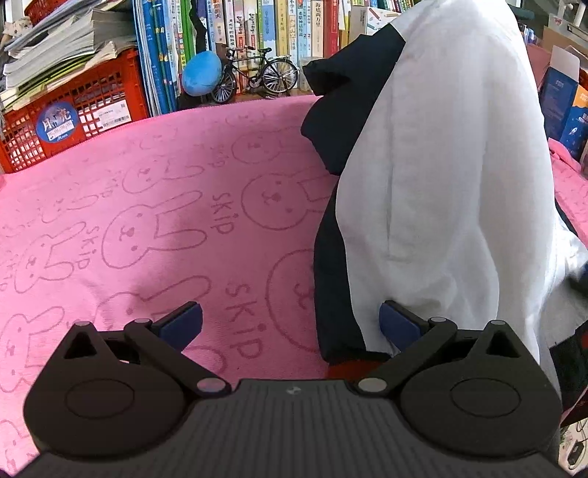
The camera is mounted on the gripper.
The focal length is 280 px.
Q1. is the spot at pixel (319, 183) closer than 140 mm to the camera
Yes or no?
A1. no

Q2. From the viewpoint of this shot, is the spot at pixel (284, 217) under 100 mm away? Yes or no?
A2. no

Q3. I want to know how far the spot at pixel (478, 395) is from the camera. A rough figure will do.
A3. The depth is 46 mm.

Q4. which is nearer, the spot at pixel (67, 290) or the spot at pixel (100, 159)
A4. That would be the spot at pixel (67, 290).

Q5. Work out how far the spot at pixel (266, 24) is from the camera's viewpoint. A rough figure will do.
A5. Roughly 379 mm from the viewpoint.

Q6. Estimate the camera's range to the spot at pixel (324, 268). A rough figure will do.
A6. About 167 mm.

